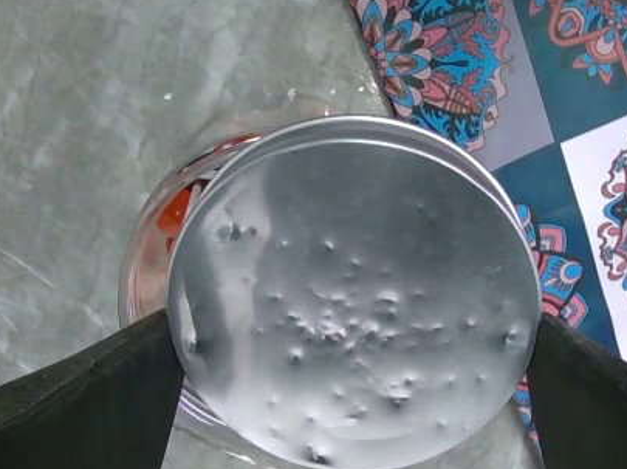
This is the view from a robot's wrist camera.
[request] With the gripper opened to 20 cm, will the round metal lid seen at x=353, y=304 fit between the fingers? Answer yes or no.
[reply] yes
